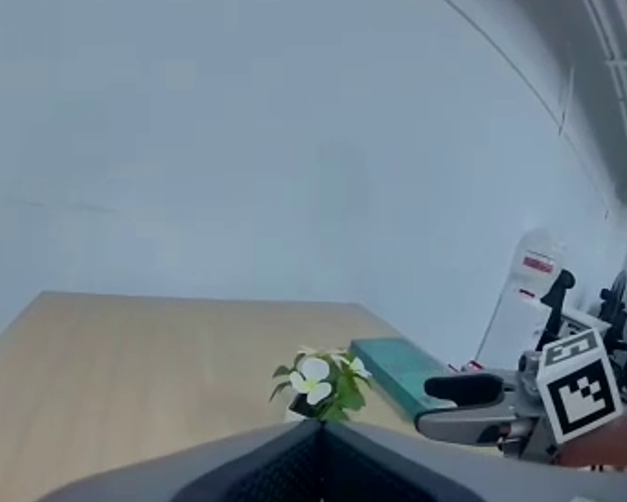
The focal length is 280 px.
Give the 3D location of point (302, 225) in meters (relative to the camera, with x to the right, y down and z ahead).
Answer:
(-0.035, -0.083, 0.894)

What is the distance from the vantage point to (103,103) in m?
0.576

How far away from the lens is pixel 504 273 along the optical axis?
5.159 feet

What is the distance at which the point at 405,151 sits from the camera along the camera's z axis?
1010 millimetres

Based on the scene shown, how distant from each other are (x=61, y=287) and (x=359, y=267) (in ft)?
3.156

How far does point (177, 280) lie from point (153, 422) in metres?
0.504

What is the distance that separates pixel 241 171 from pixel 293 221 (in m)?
0.217

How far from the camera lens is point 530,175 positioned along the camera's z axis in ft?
4.841

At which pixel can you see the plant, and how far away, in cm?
(320,381), 30.1 cm

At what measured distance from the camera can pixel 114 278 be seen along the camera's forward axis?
672 millimetres

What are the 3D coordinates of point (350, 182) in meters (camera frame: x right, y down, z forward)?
(0.123, -0.232, 0.937)

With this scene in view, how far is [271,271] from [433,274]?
78.3 cm

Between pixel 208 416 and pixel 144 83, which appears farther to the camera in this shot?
pixel 144 83

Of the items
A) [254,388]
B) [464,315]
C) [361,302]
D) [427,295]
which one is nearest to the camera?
[254,388]

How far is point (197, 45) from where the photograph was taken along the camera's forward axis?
2.104 ft

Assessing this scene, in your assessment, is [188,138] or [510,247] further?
[510,247]

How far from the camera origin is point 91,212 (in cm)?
61.6

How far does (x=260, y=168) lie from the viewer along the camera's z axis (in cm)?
79.7
